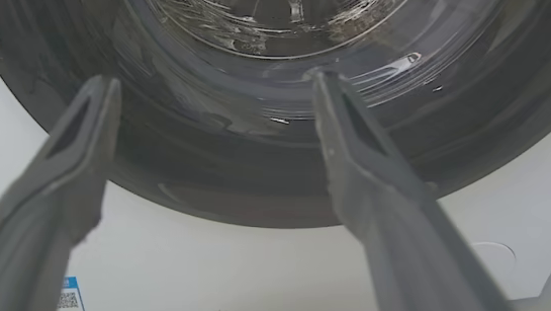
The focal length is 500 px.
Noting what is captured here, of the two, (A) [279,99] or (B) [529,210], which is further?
(B) [529,210]

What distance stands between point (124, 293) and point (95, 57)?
0.291m

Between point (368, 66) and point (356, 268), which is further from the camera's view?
point (356, 268)

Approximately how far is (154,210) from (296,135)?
0.153m

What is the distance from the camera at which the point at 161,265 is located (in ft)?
1.716

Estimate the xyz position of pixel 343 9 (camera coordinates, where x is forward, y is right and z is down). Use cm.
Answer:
(42.7, 5.9, -12.6)

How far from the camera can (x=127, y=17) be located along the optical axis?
13.89 inches

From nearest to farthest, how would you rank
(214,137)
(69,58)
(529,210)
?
(69,58) < (214,137) < (529,210)

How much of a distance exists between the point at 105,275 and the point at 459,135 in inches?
14.19

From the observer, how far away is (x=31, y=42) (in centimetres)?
31.6

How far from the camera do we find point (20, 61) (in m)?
0.319

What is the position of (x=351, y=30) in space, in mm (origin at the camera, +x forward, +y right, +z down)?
(438, 67, -109)

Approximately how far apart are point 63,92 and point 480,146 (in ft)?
1.085

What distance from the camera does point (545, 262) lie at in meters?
0.623

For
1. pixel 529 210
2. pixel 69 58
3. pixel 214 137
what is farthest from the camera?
pixel 529 210

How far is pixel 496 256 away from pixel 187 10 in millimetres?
436

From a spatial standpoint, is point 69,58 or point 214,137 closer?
point 69,58

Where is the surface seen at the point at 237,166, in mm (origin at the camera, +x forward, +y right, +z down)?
(422, -32, 9)

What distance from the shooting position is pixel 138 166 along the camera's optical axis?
39.4 cm

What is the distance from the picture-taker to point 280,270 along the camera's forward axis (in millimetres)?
556

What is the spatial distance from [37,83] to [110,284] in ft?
0.873

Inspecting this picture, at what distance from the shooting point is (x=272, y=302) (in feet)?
1.936

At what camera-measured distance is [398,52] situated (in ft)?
1.433
